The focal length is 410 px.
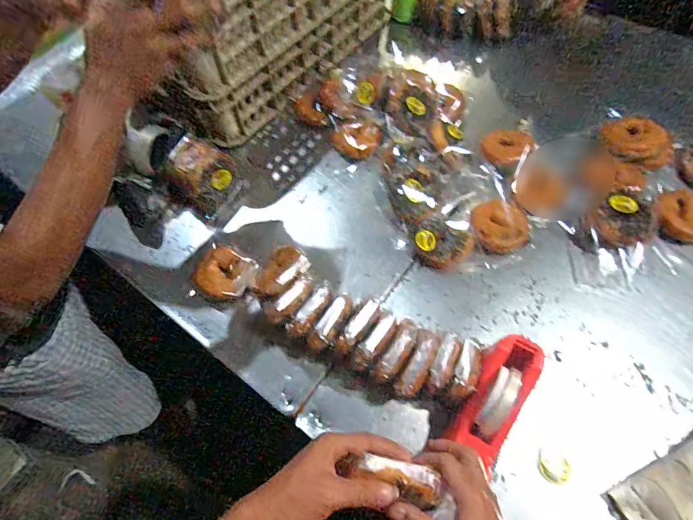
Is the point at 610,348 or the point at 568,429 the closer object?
the point at 568,429

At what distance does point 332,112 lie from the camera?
86.0cm

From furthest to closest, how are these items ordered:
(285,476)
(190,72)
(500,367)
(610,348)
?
(190,72) → (610,348) → (500,367) → (285,476)

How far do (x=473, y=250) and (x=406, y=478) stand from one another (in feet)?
1.453

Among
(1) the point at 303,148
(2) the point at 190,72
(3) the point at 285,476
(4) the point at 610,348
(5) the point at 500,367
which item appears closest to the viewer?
(3) the point at 285,476

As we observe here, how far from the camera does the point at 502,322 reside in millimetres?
669

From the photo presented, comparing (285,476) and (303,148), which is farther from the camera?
(303,148)

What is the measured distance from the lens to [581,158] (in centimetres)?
83.0

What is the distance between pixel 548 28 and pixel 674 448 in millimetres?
868

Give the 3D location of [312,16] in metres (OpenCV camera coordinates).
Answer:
(-0.072, -0.508, 0.853)

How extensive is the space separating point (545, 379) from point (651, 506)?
0.618ft

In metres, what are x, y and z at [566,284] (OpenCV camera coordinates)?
(0.370, 0.041, 0.690)

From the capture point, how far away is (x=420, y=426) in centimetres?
60.5

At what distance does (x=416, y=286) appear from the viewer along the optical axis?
71.8 cm

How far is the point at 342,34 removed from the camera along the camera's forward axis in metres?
0.951

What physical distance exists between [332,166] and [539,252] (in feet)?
1.395

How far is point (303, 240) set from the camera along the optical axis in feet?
2.505

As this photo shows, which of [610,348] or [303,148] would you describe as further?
[303,148]

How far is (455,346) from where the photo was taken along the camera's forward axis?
22.16 inches

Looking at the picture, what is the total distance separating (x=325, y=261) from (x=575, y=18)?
78.1 cm

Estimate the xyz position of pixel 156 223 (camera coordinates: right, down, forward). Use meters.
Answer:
(-0.380, -0.072, 0.812)

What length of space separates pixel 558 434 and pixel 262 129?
798mm

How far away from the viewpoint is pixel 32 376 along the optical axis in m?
0.713
